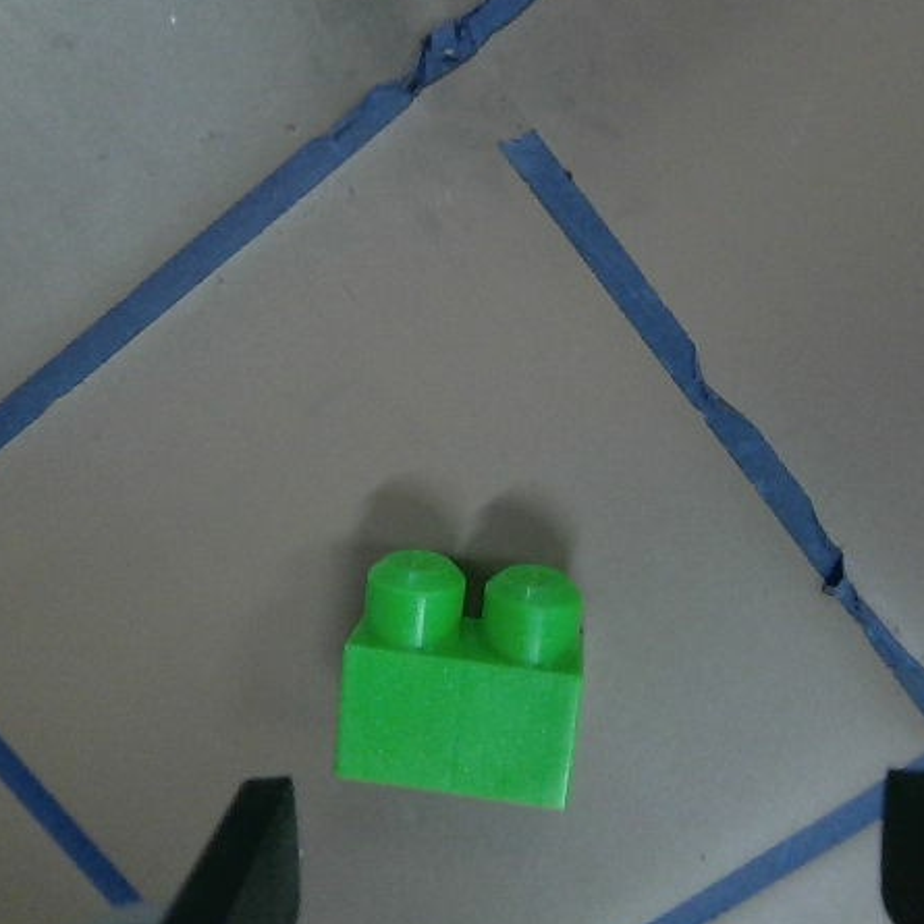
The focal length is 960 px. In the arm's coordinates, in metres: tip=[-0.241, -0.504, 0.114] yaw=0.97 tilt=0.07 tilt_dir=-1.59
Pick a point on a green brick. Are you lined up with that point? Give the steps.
Green brick: pixel (459, 704)
Going straight down, the gripper lands at: (582, 623)
Offset right in the image ≈ -0.032 m
Offset up in the image ≈ -0.018 m
Image right, in the arm's axes = (cos(yaw), sin(yaw)) = (cos(0.97), sin(0.97)) = (0.565, 0.825)
Image up, in the arm's axes = (-sin(yaw), cos(yaw)) = (-0.825, 0.565)
Move = offset right × image right + offset up × image up = -0.032 × (0.565, 0.825) + (-0.018) × (-0.825, 0.565) = (-0.003, -0.037) m
Goal = tip + move = (-0.241, -0.504) + (-0.003, -0.037) = (-0.244, -0.541) m
Distance to move = √((-0.003)² + (-0.037)²) = 0.037 m
Lined up (within 0.02 m)? 0.037 ≥ 0.02, so no
